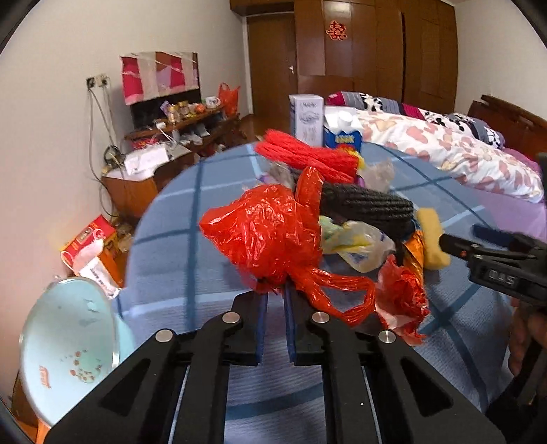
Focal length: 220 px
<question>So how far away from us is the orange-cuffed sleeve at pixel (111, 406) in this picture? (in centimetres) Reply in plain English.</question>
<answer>I can't see the orange-cuffed sleeve here.</answer>
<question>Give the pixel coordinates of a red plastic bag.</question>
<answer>(268, 234)</answer>
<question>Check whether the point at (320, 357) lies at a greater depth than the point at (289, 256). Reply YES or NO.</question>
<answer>NO.</answer>
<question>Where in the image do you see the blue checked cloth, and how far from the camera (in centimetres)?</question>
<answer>(190, 217), 27.7 cm</answer>
